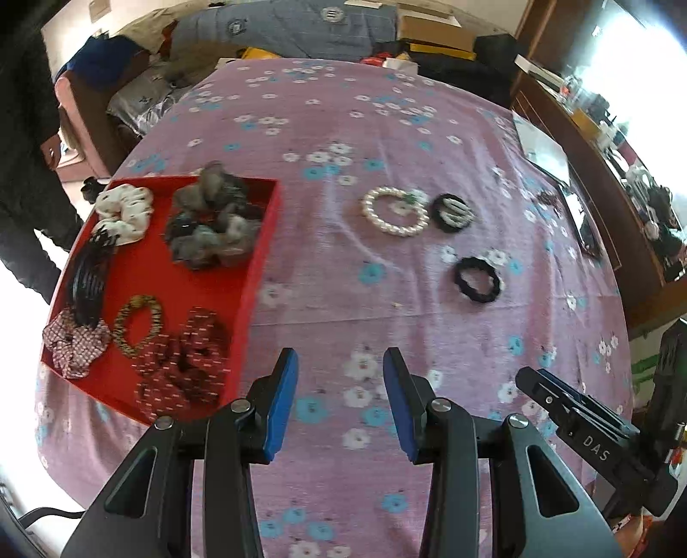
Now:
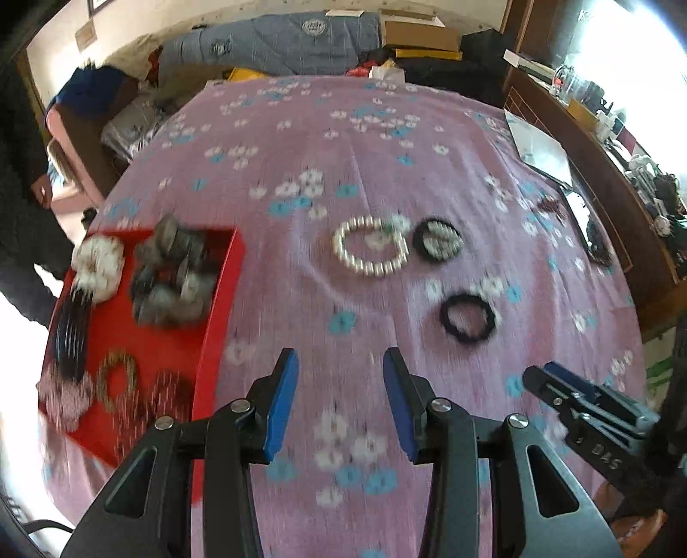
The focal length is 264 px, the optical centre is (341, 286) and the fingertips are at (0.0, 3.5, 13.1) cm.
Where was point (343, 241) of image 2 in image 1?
[370, 205]
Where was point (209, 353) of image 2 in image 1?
[247, 293]
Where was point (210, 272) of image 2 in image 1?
[253, 219]
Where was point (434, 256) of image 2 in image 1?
[450, 225]
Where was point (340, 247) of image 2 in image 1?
[368, 209]
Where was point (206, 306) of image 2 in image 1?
[249, 248]
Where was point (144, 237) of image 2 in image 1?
[184, 184]
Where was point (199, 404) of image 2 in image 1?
[236, 341]
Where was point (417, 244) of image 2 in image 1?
[435, 214]
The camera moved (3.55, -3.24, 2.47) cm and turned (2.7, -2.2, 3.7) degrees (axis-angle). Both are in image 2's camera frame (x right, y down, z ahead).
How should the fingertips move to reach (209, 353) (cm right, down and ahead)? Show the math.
Same point in image 1: (247, 293)
Lens distortion: too large to triangulate
Depth ~ 17.6 cm
Right of the camera ~ -9.9 cm
Down from the camera ~ 5.0 cm
Offset = (right, down, depth) - fingertips = (-9.9, 5.0, 17.6) - (0.0, 3.5, 13.1) = (-9.9, 1.5, 4.5) cm
Would the fingertips close on that exact spot? no
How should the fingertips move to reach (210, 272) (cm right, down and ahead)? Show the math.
Same point in image 1: (253, 219)
Lens distortion: too large to triangulate
Depth ~ 19.4 cm
Right of the camera ~ -10.6 cm
Down from the camera ~ -1.1 cm
Offset = (right, down, depth) - fingertips = (-10.6, -1.1, 19.4) - (0.0, 3.5, 13.1) = (-10.6, -4.6, 6.3) cm
Would the fingertips close on that exact spot? no
